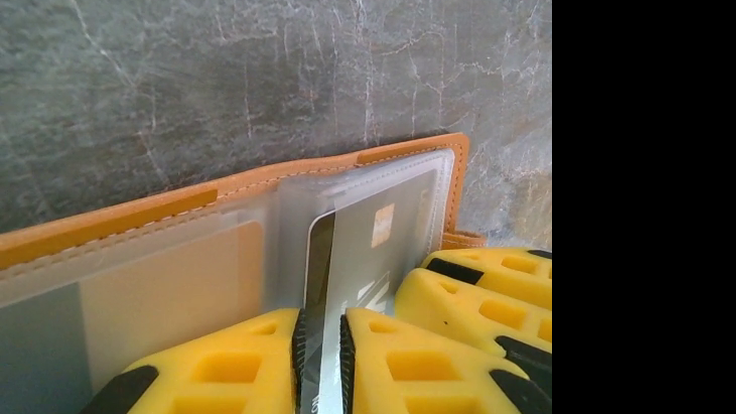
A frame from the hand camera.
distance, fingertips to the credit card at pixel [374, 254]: 2.4 centimeters
